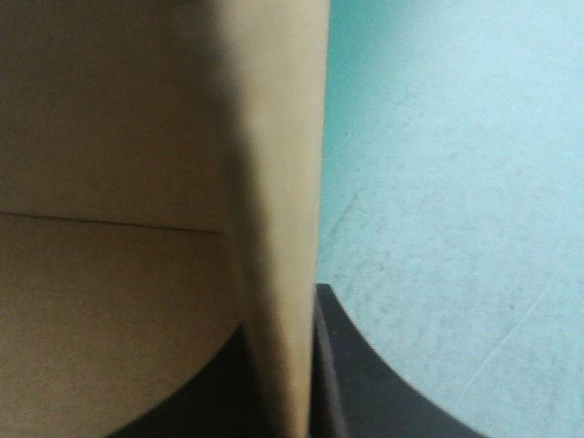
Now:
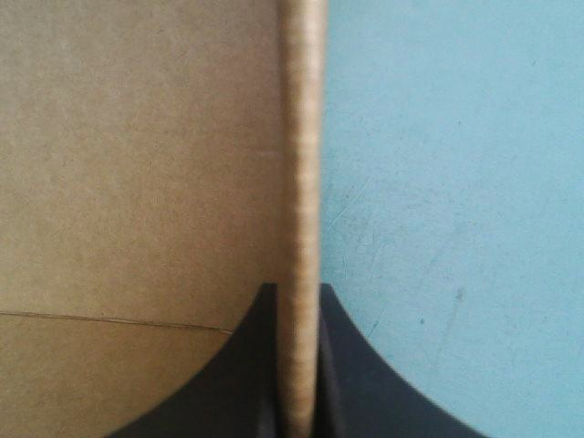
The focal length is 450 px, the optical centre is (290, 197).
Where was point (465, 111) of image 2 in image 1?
out of view
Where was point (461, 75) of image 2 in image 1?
out of view
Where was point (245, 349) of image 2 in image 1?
on the gripper
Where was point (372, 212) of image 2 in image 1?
[561, 325]
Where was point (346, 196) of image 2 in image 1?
[501, 288]
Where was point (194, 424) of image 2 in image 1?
on the gripper
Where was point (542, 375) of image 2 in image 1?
out of view
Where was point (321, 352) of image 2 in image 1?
on the gripper
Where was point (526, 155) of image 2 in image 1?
out of view
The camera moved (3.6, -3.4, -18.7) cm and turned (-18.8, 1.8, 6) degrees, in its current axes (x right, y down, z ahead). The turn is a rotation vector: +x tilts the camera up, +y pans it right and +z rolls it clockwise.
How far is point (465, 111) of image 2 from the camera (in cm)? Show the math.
Match in image 1: out of view, so can't triangulate
Depth ≈ 39.2 cm
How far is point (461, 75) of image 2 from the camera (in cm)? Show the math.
Match in image 1: out of view, so can't triangulate
Depth ≈ 39.8 cm
